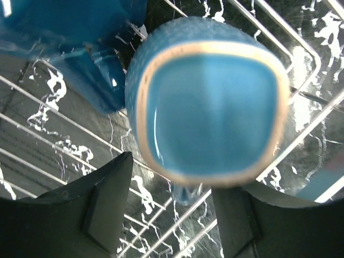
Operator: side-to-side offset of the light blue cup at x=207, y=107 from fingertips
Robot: 0.012 m to the right
